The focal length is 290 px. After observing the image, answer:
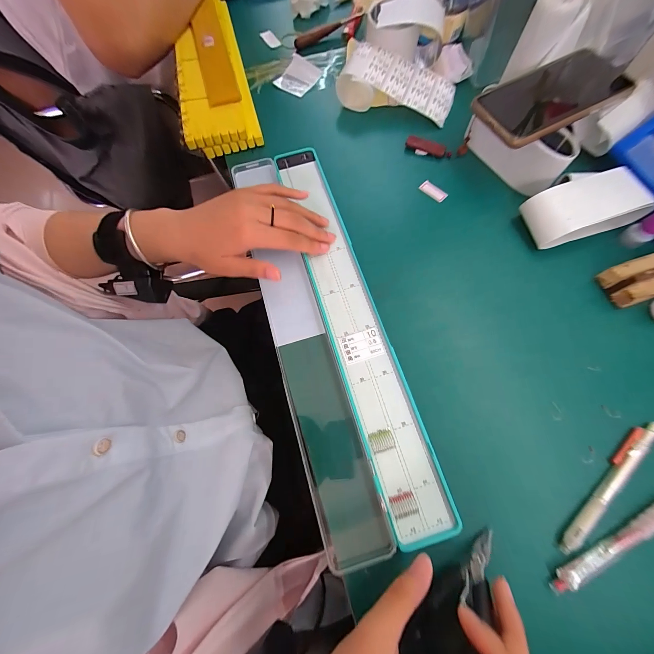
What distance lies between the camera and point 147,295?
0.34m

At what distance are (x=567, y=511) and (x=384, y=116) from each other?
1.653ft

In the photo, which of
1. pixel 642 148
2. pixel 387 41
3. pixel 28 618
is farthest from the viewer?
pixel 387 41

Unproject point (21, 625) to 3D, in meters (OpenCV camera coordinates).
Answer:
(-0.145, 0.142, 0.137)

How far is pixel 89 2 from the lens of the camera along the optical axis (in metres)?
0.38

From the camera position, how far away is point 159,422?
0.26 m

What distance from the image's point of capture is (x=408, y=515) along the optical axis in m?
0.24

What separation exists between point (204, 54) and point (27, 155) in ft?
1.66

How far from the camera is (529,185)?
0.34m

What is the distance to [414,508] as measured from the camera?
24.3 cm

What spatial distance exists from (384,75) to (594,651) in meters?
0.63

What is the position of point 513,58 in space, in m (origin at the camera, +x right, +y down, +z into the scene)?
(0.240, -0.344, 0.372)

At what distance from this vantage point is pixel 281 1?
53.8cm

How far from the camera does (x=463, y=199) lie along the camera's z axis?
386 millimetres

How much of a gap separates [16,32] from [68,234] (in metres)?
0.62

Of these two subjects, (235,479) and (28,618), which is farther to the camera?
(235,479)

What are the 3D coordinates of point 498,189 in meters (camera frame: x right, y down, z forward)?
(0.219, -0.175, 0.368)

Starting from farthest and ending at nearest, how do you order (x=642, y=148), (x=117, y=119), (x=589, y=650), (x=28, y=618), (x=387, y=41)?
(x=117, y=119), (x=387, y=41), (x=642, y=148), (x=589, y=650), (x=28, y=618)

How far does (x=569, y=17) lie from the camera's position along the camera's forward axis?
31.9 cm

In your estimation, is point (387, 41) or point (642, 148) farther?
point (387, 41)

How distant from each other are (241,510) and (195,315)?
10.85 inches

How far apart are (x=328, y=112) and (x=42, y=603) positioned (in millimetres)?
556

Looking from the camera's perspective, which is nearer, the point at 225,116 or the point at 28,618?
the point at 28,618
